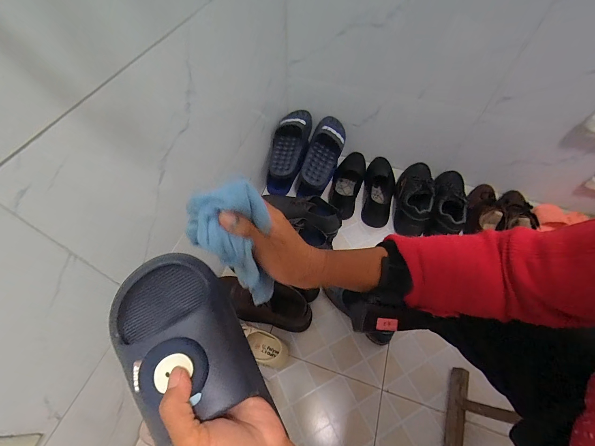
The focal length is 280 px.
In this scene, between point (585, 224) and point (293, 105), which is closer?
point (585, 224)

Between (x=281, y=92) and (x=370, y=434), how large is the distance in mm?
1118

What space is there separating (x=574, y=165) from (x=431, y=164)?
0.41m

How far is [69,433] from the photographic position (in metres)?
0.55

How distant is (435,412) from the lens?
65.1 centimetres

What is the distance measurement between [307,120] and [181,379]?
0.86m

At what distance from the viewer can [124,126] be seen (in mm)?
393

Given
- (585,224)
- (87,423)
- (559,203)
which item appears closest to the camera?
(585,224)

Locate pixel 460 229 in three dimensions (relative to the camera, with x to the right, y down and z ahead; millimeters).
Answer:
(489, 18, 830)

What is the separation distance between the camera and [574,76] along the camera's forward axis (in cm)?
69.2

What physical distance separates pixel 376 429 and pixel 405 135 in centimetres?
88.7

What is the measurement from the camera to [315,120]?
3.611 feet

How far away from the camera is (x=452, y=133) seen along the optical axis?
92.7 cm

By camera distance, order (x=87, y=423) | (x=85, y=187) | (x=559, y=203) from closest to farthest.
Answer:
(x=85, y=187) < (x=87, y=423) < (x=559, y=203)

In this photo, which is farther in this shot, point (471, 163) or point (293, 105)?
point (293, 105)

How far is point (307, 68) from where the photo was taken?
936 mm

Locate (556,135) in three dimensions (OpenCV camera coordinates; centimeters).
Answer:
(76.4, -25.9, 81.7)

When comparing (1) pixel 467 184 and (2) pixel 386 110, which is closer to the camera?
(2) pixel 386 110

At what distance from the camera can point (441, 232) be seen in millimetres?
844

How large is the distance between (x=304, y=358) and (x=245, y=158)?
0.68 meters

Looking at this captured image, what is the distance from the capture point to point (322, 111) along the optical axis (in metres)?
1.05

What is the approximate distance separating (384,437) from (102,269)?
0.68 meters

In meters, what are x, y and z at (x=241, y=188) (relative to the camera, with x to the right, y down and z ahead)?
(-0.046, -0.029, 0.227)
